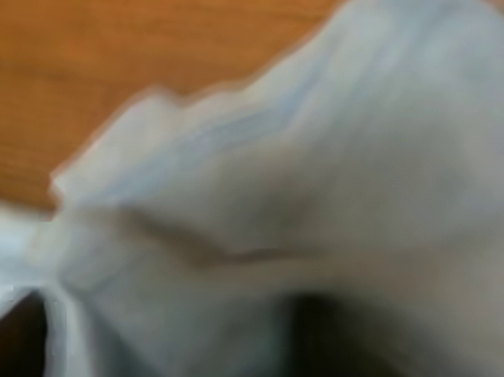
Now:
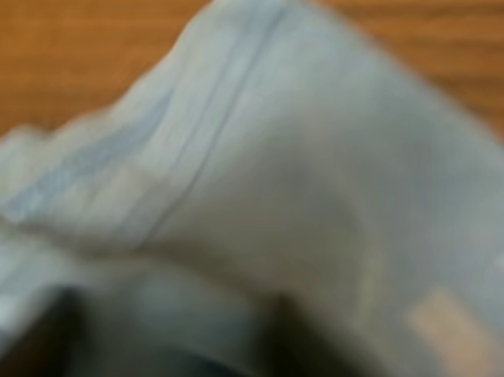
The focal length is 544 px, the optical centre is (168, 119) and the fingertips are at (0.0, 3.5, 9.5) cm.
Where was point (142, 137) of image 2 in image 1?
[281, 119]
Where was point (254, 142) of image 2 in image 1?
[404, 138]
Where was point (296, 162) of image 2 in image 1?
[451, 163]
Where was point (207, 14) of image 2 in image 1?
out of view
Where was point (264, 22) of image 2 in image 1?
[425, 14]
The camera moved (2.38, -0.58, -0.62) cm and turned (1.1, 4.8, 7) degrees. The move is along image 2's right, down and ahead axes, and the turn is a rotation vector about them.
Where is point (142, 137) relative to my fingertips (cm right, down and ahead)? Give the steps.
Match in image 1: (281, 119)
Lens distortion: small
With the camera's turn undone = (281, 119) rotated by (-1.1, -4.8, -7) degrees = (234, 119)
Parallax in x = 234 - 142 = 92 px
Pixels from centre = 234 - 168 = 66 px
Depth = (focal length * move right - pixels from centre * move ahead) / parallax = (544 * 2.38 - 66 * (-0.62)) / 92 = (1294.72 - (-40.92)) / 92 = 1335.64 / 92 = 14.5 cm
Right of the camera = (x - centre x) * depth / focal length = (142 - 168) * 14.5 / 544 = -0.7 cm
Down from the camera = (y - centre y) * depth / focal length = (137 - 119) * 14.5 / 544 = 0.5 cm
From the fingertips = (right, down, depth) - fingertips = (-0.7, 0.5, 14.5) - (0.0, 3.5, 9.5) = (-0.7, -3.0, 5.0) cm
Between the fingers? no
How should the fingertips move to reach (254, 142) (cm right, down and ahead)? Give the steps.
Match in image 1: (404, 138)
Lens distortion: small
With the camera's turn undone = (404, 138) rotated by (-1.1, -4.8, -7) degrees = (353, 122)
Parallax in x = 353 - 254 = 99 px
Pixels from centre = 353 - 168 = 185 px
Depth = (focal length * move right - pixels from centre * move ahead) / parallax = (544 * 2.38 - 185 * (-0.62)) / 99 = (1294.72 - (-114.7)) / 99 = 1409.42 / 99 = 14.2 cm
Right of the camera = (x - centre x) * depth / focal length = (254 - 168) * 14.2 / 544 = 2.2 cm
Down from the camera = (y - centre y) * depth / focal length = (142 - 119) * 14.2 / 544 = 0.6 cm
From the fingertips = (right, down, depth) - fingertips = (2.2, 0.6, 14.2) - (0.0, 3.5, 9.5) = (2.2, -2.9, 4.7) cm
Between the fingers? no
